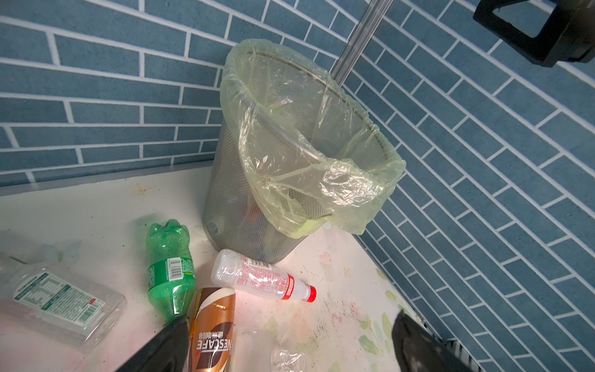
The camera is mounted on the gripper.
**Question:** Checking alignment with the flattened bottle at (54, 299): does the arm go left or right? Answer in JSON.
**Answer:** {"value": "left"}

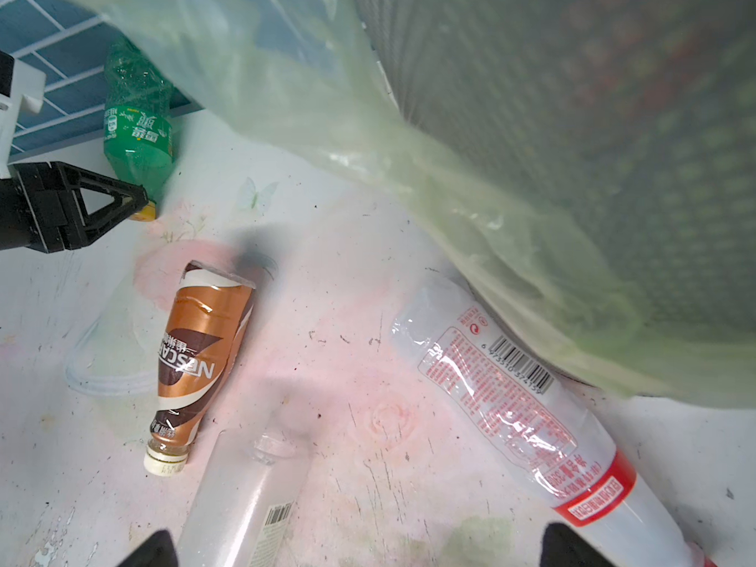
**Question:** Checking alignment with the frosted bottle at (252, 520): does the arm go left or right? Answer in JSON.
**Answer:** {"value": "left"}

